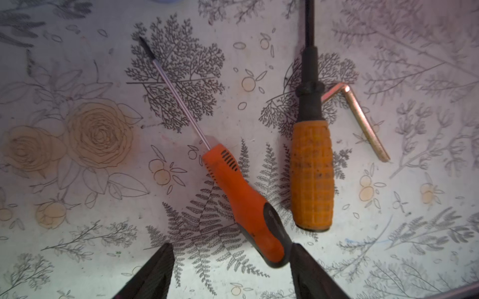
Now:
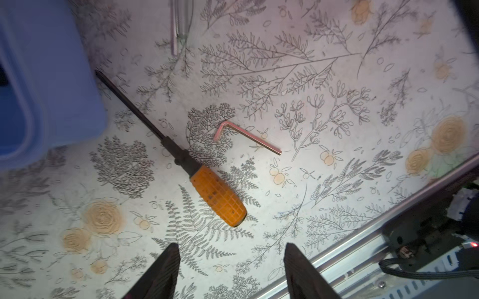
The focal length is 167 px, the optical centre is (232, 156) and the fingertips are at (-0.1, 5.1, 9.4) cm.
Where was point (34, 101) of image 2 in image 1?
out of view
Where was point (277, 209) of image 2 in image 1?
[346, 235]
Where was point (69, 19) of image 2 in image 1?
out of view
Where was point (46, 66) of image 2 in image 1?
out of view
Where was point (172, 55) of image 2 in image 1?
out of view
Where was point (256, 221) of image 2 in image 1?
[315, 239]
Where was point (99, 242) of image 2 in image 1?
[72, 173]
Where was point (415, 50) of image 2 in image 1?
out of view
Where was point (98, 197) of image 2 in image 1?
[112, 100]
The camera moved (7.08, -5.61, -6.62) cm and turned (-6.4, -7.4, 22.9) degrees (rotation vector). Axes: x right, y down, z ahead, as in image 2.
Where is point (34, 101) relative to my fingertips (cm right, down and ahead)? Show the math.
Match in image 1: out of view, so can't triangulate
Depth ≈ 8.9 cm
Right of the camera = (x - centre x) * depth / focal length = (34 - 232) * 8.9 / 167 = -10.6 cm
Down from the camera = (y - centre y) * depth / focal length = (101 - 156) * 8.9 / 167 = -2.9 cm
From the fingertips = (right, down, depth) - fingertips = (-10.6, -2.9, 8.9) - (-0.1, 5.1, 9.4) = (-10.5, -8.0, -0.5) cm
Is that point where the fingertips would close? no
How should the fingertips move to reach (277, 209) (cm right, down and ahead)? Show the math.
Match in image 1: (346, 235)
Lens distortion: small
With the camera's turn undone = (346, 235) rotated by (6.4, 7.4, -22.9) degrees = (397, 163)
Disparity in x = 397 - 277 = 120 px
Pixels from centre = 397 - 232 = 165 px
Depth = (focal length * move right - pixels from centre * move ahead) / disparity = (167 * 7.08 - 165 * (-6.62)) / 120 = (1182.36 - (-1092.3)) / 120 = 2274.66 / 120 = 19.0 cm
Right of the camera ≈ 5.1 cm
Down from the camera ≈ 5.6 cm
From the fingertips = (right, down, depth) - fingertips = (5.1, 5.6, 19.0) - (-0.1, 5.1, 9.4) = (5.2, 0.5, 9.6) cm
Is that point where the fingertips would close? no
